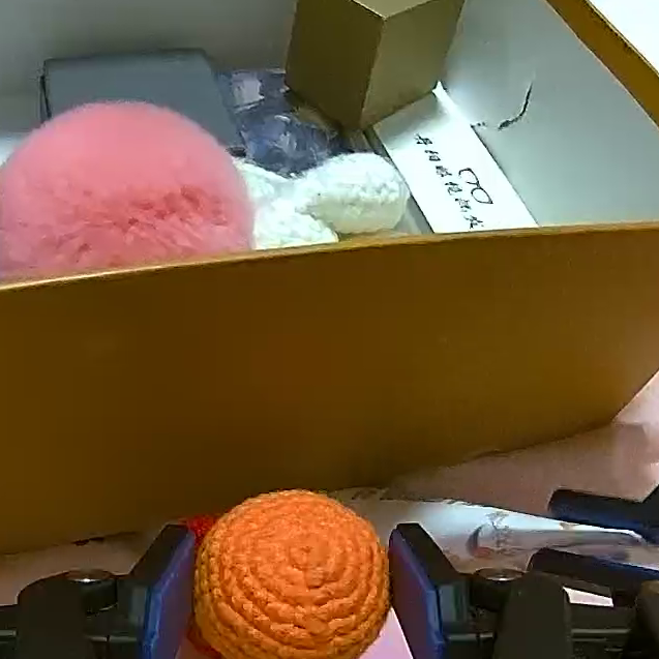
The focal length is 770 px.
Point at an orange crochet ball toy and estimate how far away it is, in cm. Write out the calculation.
Location: (288, 583)
Opposite edges: (211, 653), (372, 524)
Size in the image = sqrt((372 - 211)^2 + (653 - 524)^2) = 206 px
True size: about 4.1 cm
Distance = focal length * true size / size in the image = 770 * 4.1 / 206 = 15.3 cm
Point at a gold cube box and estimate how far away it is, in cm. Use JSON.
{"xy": [378, 31], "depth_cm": 27.0}
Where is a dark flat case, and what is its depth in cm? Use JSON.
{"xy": [140, 82], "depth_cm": 29.8}
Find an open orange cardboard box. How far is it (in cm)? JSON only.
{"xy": [128, 393], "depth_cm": 16.1}
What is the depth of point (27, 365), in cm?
14.2
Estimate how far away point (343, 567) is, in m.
0.14
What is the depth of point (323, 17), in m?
0.28
